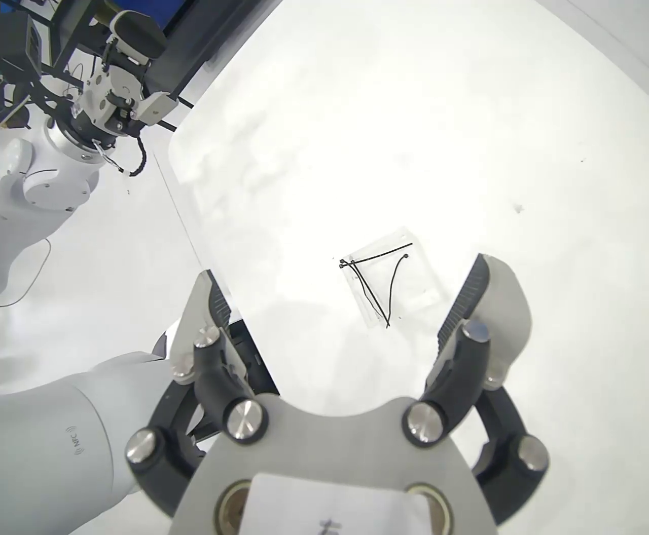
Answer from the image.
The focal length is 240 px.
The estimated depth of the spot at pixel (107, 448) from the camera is 293 mm.
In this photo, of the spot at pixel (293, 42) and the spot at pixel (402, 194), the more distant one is the spot at pixel (293, 42).
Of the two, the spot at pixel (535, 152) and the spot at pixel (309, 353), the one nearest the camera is the spot at pixel (535, 152).
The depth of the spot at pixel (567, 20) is 241 mm.
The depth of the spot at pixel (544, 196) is 251 mm.
